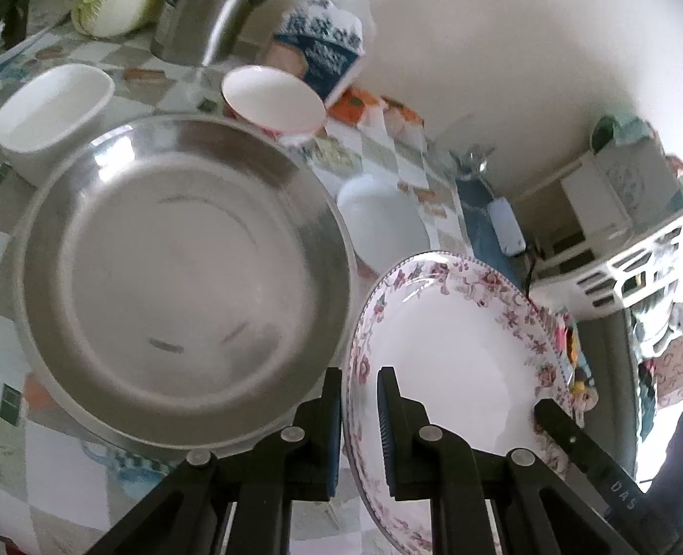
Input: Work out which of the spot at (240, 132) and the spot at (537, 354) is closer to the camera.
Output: the spot at (537, 354)
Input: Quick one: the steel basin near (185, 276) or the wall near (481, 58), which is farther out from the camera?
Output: the wall
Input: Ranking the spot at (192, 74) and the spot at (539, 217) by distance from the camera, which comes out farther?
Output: the spot at (539, 217)
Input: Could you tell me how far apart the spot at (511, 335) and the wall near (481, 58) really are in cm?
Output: 50.7 cm
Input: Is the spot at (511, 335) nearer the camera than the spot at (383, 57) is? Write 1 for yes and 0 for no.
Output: 1
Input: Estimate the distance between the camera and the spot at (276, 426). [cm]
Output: 14.8 cm
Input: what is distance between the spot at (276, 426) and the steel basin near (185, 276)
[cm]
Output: 11.3 cm
